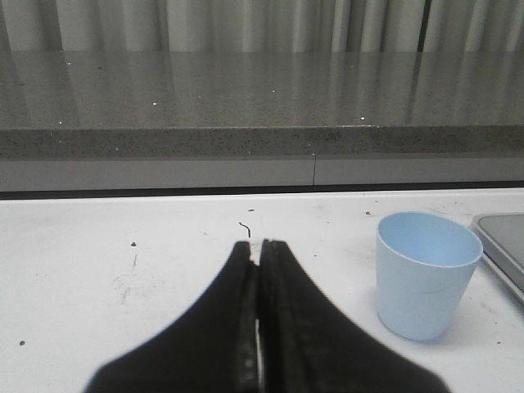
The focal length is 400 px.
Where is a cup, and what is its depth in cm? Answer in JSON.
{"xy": [426, 274], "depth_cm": 28.3}
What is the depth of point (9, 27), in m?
1.04
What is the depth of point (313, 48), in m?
1.13
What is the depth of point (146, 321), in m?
0.34
